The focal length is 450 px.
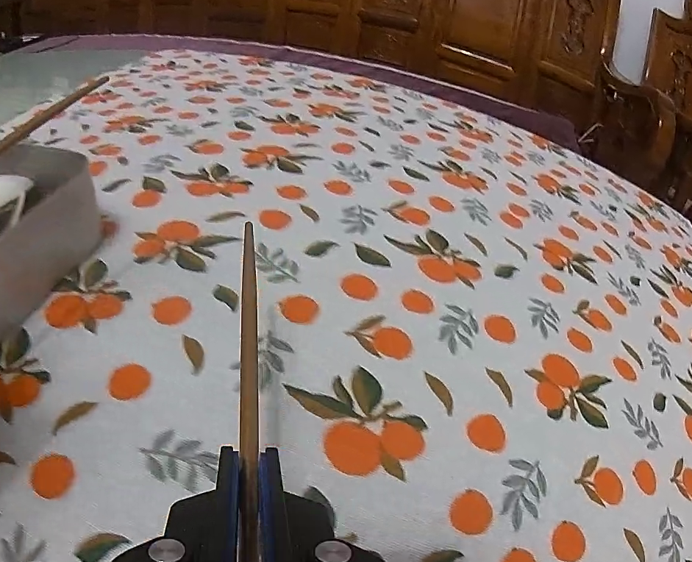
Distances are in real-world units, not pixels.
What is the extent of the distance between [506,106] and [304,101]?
2.457ft

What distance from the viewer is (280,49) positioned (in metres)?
1.111

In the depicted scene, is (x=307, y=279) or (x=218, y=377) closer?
(x=218, y=377)

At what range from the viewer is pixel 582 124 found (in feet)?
3.408

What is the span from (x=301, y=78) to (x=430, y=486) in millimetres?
531

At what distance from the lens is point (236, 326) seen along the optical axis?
0.732 ft

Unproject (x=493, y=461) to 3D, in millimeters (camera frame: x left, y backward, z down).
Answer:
(-72, -191, 79)

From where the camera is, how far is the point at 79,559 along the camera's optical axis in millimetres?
122

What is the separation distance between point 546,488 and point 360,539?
0.095m

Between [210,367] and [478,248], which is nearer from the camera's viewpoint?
[210,367]

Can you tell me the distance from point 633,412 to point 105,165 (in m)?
0.419

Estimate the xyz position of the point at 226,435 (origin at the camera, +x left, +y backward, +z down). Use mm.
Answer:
(49, -176, 64)

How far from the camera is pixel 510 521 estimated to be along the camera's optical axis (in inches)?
6.65

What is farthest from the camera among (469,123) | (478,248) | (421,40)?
(421,40)

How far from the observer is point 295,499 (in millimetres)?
92

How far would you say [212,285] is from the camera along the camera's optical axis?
0.795ft

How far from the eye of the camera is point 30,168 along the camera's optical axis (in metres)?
0.252

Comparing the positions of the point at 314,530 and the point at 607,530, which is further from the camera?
the point at 607,530

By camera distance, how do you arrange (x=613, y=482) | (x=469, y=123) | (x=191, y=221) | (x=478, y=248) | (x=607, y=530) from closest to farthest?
1. (x=607, y=530)
2. (x=613, y=482)
3. (x=191, y=221)
4. (x=478, y=248)
5. (x=469, y=123)

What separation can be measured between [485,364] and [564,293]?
0.113 m

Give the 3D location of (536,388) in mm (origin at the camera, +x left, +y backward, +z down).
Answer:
(-107, -229, 54)

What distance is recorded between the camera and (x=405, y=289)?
26.7 centimetres

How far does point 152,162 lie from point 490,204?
11.06 inches
